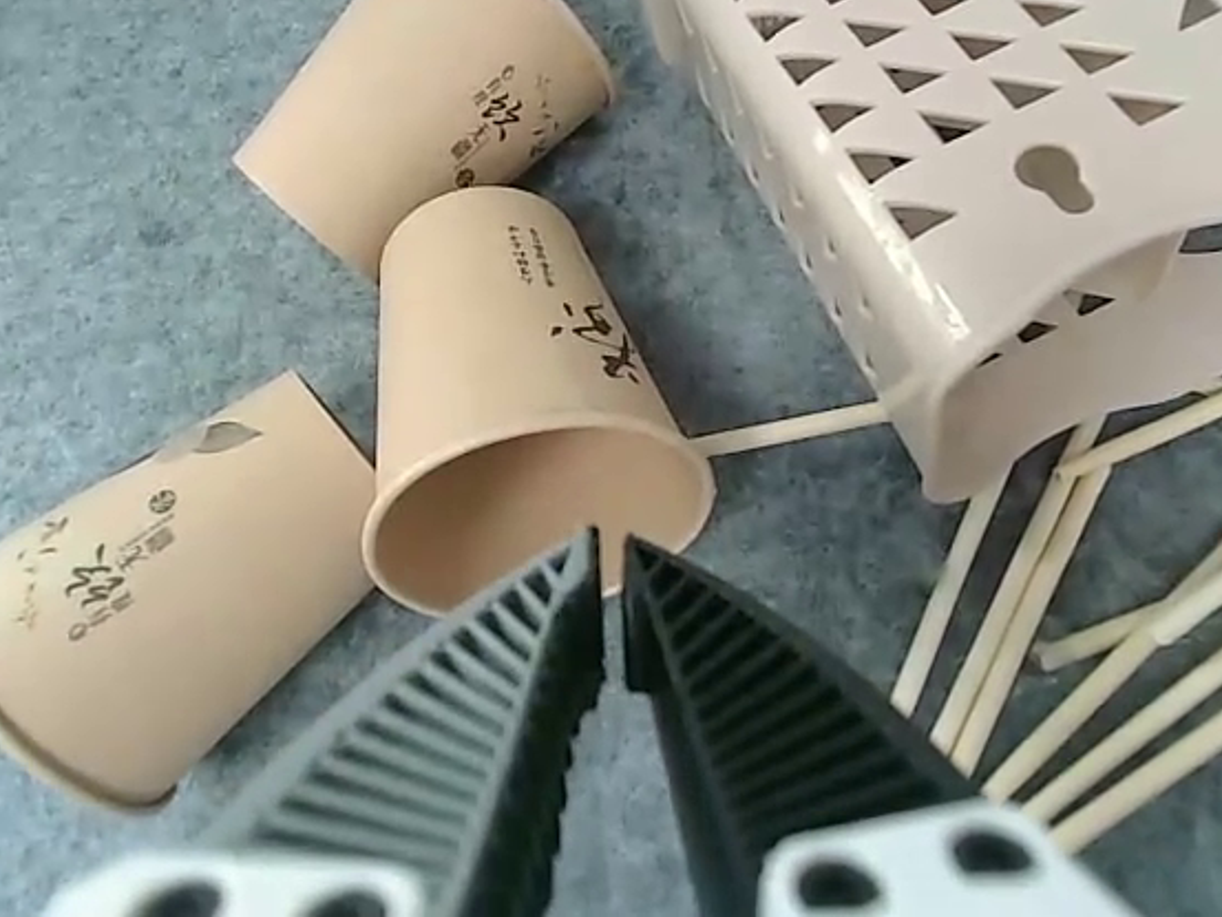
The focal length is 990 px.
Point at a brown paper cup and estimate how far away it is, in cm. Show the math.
Pixel: (157, 602)
Opposite edges: (80, 495), (274, 682)
Apparent size = sqrt((274 - 80)**2 + (682 - 495)**2) = 269 px
Actual size ~ 6.0 cm
Depth = focal length * actual size / apparent size = 990 * 6.0 / 269 = 22.1 cm
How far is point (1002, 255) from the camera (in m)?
0.17
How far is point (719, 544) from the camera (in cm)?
24.6
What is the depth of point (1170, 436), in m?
0.23
